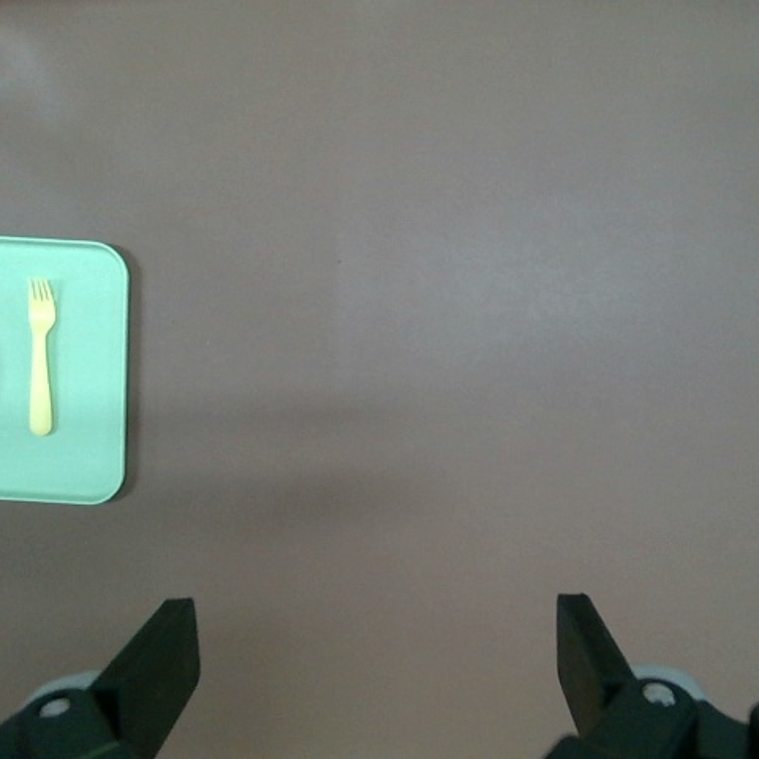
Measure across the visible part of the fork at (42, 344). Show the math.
True span ≈ 15.9 cm
Edge pixels: (42, 279), (42, 435)
Apparent span = 435 − 279 = 156 px
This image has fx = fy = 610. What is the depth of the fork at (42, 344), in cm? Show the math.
Depth = focal length × true span / apparent span = 610 × 15.9 / 156 = 62.2 cm
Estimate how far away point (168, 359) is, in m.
0.619
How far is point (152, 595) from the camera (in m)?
0.639
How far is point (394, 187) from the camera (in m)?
0.605
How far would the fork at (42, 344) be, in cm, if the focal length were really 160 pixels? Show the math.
Depth = focal length × true span / apparent span = 160 × 15.9 / 156 = 16.3 cm
